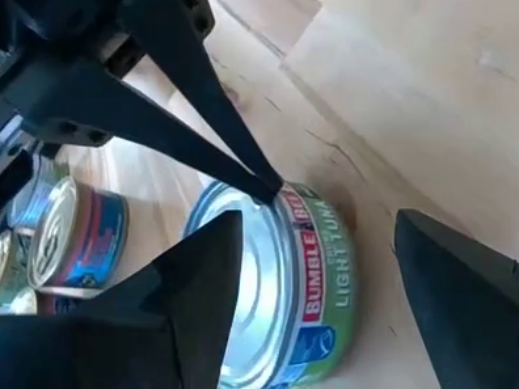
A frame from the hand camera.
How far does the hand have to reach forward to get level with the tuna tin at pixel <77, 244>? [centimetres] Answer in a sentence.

The approach-axis offset between the TCP and the tuna tin at pixel <77, 244> is 16.5 centimetres.

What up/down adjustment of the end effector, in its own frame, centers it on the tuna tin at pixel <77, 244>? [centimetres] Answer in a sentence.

The up/down move of the end effector in its own frame that lines it up with the tuna tin at pixel <77, 244> is 10.6 centimetres down.

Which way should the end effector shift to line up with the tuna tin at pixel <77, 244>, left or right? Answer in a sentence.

To center on the tuna tin at pixel <77, 244>, the arm must translate left.

